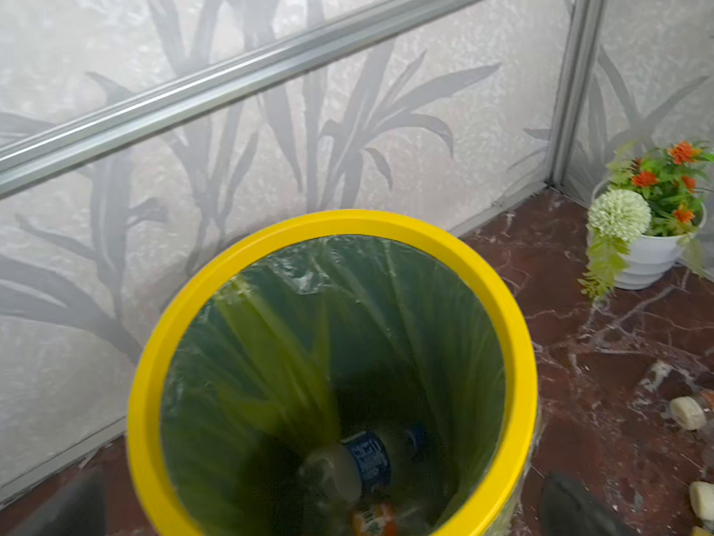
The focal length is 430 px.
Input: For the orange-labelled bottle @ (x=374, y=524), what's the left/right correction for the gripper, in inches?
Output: Something like 2.2 inches to the right.
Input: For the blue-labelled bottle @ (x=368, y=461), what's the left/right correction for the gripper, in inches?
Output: Something like 2.0 inches to the right.
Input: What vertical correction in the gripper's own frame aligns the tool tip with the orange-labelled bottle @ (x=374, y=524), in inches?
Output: Shift 14.1 inches down.
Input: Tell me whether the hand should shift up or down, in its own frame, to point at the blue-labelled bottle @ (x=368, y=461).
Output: Go down.
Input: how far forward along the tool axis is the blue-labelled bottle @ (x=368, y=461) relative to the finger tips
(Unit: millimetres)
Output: Estimated 260 millimetres.
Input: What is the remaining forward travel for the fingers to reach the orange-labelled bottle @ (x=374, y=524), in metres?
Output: Roughly 0.220 metres ahead of the tips.
